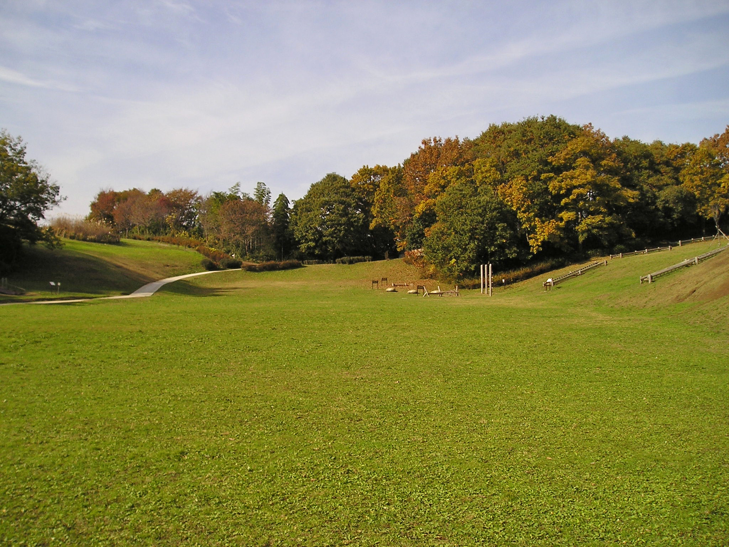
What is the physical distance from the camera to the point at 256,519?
18.4 ft

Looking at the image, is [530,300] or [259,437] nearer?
[259,437]

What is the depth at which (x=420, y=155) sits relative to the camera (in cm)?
5850

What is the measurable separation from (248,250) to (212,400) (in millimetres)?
62462

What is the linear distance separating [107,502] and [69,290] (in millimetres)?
28449

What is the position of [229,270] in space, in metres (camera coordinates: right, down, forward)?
(-16.46, -0.41, 58.12)

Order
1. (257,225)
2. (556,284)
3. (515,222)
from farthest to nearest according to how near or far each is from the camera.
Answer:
(257,225) → (515,222) → (556,284)

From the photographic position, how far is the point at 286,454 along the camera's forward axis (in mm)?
7461

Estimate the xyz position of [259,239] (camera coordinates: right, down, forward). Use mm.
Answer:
(-15713, -5095, 71688)

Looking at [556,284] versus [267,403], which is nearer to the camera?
[267,403]

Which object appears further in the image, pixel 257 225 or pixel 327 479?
pixel 257 225

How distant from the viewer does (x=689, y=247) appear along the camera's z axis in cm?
4481

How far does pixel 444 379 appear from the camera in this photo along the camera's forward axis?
12.0 metres

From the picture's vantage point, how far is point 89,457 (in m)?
7.12

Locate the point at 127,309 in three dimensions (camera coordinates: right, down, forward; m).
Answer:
(-10.61, 1.60, 21.45)

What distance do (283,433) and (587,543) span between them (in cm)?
497

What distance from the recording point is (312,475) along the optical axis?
22.1 feet

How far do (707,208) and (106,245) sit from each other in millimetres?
73127

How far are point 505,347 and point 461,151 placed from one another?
144 ft

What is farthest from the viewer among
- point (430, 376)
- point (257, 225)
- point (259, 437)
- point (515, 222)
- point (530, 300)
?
point (257, 225)

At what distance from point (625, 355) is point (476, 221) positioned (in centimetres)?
3144

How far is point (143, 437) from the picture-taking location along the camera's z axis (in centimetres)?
795

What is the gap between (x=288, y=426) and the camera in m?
8.71
